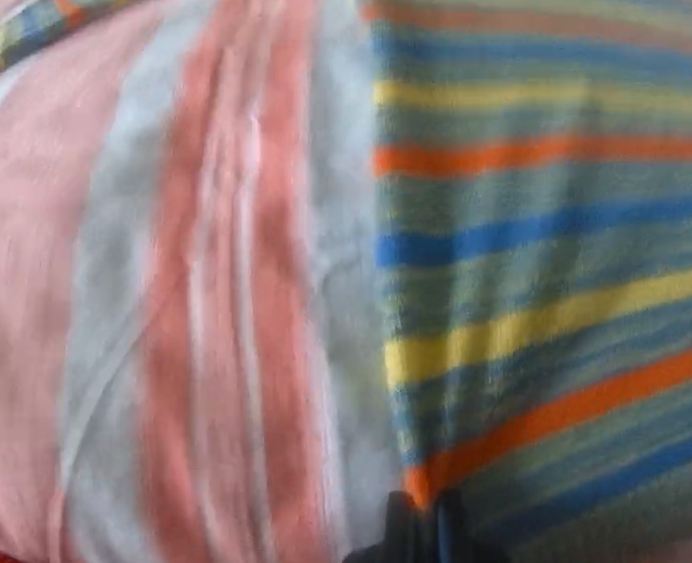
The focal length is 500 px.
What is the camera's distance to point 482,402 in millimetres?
120

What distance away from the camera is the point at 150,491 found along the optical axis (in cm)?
11.7

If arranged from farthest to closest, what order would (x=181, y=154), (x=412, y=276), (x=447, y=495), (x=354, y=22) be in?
(x=354, y=22)
(x=181, y=154)
(x=412, y=276)
(x=447, y=495)

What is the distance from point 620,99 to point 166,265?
0.17m

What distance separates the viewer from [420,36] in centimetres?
18.2

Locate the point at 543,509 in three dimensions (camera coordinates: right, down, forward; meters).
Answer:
(0.052, 0.059, 0.114)

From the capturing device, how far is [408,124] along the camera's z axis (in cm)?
15.5

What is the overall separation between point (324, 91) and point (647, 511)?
0.568ft

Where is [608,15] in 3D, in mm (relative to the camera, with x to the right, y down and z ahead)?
(125, -146, 205)

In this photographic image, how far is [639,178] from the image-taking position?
0.14 meters

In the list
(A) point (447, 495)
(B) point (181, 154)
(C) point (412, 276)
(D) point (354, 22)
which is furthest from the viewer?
(D) point (354, 22)

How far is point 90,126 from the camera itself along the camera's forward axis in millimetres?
175

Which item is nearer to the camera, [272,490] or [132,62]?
[272,490]

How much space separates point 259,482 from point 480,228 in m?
0.09

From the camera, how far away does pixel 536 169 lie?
0.15 m

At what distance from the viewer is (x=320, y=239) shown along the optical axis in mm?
141

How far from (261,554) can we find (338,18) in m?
0.20

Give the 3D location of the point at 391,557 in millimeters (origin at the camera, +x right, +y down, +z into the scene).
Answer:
(8, 52, 84)

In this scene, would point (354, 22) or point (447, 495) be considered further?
point (354, 22)

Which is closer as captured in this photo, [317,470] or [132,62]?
[317,470]

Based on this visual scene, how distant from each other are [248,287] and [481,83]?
0.357 ft

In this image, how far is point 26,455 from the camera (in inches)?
4.62
